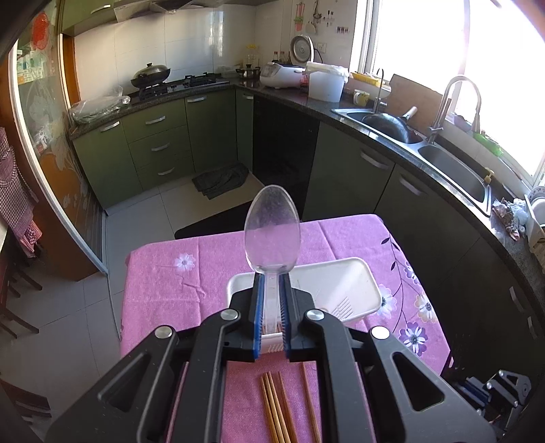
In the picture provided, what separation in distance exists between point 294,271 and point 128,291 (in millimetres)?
325

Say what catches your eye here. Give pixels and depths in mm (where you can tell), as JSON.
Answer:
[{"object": "sink", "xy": [456, 167]}, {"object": "clear plastic spoon", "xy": [271, 235]}, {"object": "white utensil holder", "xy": [354, 290], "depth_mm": 193}, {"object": "pink tablecloth", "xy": [170, 286], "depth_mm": 338}]

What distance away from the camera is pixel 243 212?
4.868ft

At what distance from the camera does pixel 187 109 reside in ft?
4.12

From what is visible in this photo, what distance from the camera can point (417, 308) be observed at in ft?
1.04

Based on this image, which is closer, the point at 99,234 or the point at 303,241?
the point at 303,241

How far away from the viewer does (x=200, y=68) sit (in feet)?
4.84

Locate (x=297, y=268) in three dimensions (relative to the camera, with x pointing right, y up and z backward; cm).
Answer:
(2.6, -4.4, -20.2)

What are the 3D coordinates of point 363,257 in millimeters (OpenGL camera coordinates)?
(193, -70, -402)

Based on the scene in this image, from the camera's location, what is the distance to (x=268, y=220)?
0.15 meters

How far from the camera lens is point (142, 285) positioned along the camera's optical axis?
33.1 centimetres

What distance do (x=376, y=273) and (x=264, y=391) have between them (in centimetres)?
30.0

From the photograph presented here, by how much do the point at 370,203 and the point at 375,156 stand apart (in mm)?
203

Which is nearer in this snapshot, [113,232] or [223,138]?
[113,232]

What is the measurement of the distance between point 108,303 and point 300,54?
6.717 ft

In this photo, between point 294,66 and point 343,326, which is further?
point 294,66

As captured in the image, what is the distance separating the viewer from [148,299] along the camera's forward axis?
0.31 m

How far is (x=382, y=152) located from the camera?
2.137 ft
